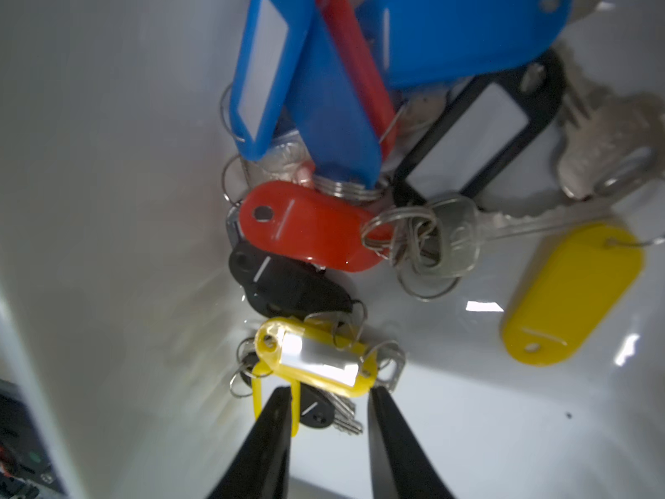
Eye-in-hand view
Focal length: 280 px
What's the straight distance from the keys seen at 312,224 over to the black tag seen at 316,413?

88 millimetres

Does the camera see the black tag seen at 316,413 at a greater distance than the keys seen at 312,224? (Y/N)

Y

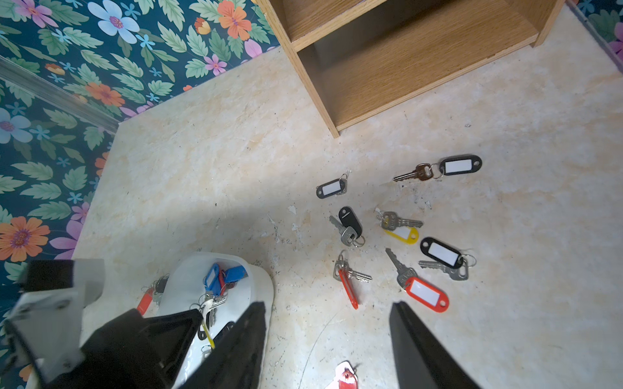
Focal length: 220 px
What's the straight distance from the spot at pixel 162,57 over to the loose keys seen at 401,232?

695 millimetres

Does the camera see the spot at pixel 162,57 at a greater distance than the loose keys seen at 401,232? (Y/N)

Y

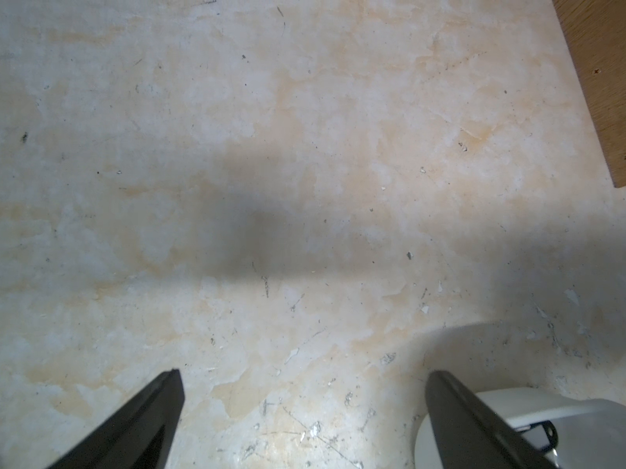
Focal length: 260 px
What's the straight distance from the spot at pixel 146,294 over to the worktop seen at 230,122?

147 millimetres

